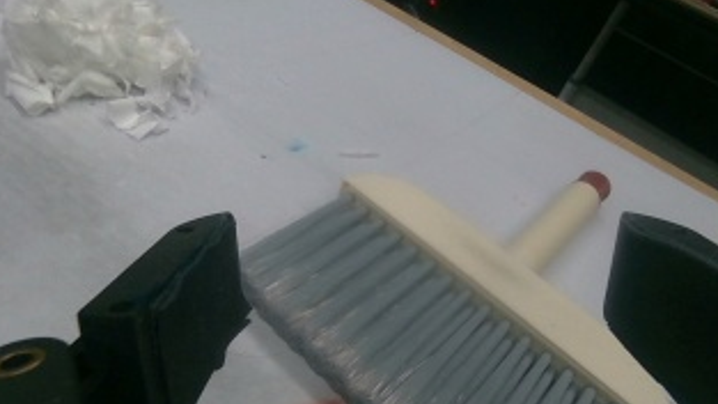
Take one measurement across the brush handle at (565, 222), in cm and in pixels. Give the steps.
Actual size: about 2.1 cm
Edges: (549, 206), (575, 232)
Size in pixels = sqrt((575 - 549)^2 + (232 - 206)^2) = 37 px
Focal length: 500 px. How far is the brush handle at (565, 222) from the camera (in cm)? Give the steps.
Depth = focal length * actual size / size in pixels = 500 * 2.1 / 37 = 28.4 cm
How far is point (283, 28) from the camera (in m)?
0.383
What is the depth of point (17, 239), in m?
0.171
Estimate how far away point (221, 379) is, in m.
0.159
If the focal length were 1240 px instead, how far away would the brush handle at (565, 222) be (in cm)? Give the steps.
Depth = focal length * actual size / size in pixels = 1240 * 2.1 / 37 = 70.4 cm
